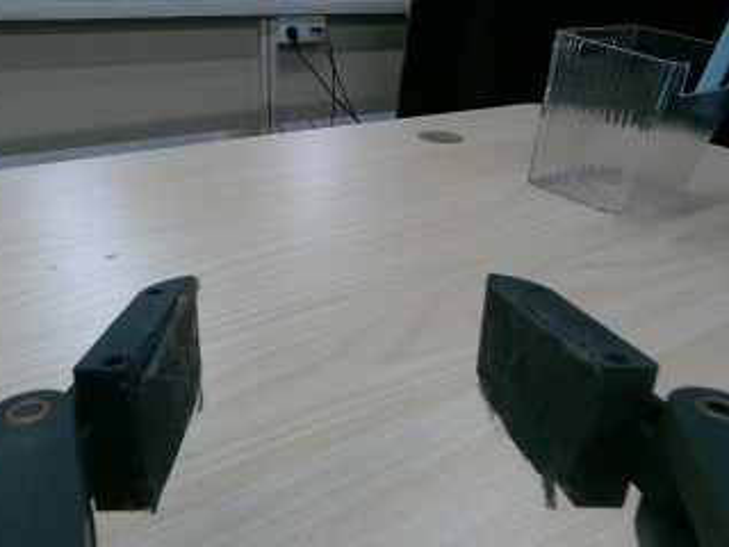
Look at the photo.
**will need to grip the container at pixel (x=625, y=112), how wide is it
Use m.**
Approx. 0.125m

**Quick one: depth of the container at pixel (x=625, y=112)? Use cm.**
Approx. 33.1cm

